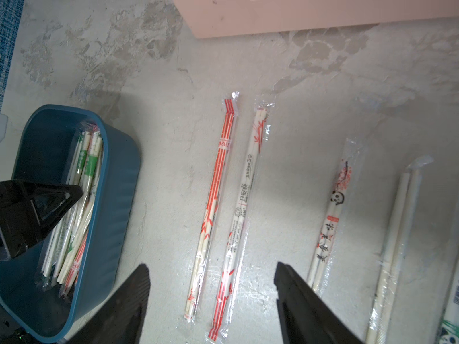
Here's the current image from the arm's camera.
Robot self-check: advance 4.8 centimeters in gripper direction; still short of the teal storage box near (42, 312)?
Yes
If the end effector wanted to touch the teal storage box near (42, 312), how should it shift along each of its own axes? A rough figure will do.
Left by 21 centimeters / down by 17 centimeters / forward by 8 centimeters
